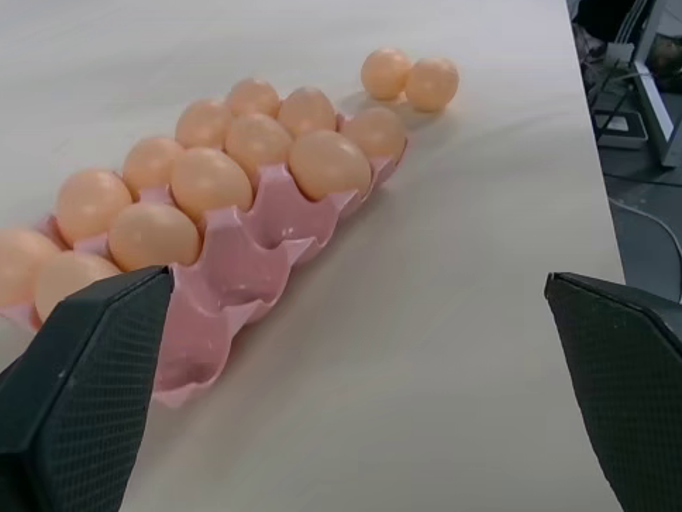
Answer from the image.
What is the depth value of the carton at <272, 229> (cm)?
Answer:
24.2 centimeters.
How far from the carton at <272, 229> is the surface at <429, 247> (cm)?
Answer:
7.9 centimeters.
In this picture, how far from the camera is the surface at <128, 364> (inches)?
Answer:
3.1 inches.
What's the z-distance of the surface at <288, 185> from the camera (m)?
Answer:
0.245 meters.
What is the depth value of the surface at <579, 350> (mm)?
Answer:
94 millimeters.
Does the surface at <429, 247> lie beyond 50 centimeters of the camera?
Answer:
Nope.
